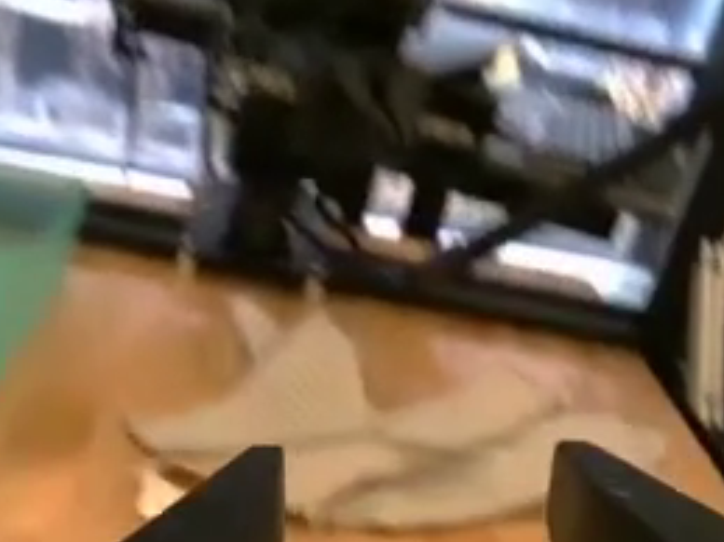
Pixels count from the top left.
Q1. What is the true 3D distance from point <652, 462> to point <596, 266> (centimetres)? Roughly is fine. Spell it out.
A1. Forty-one centimetres.

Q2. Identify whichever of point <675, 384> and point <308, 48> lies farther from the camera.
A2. Point <675, 384>.

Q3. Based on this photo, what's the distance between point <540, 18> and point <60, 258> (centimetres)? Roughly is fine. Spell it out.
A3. Two hundred one centimetres.

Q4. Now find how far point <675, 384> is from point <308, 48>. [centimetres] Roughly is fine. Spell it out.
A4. Forty-six centimetres.

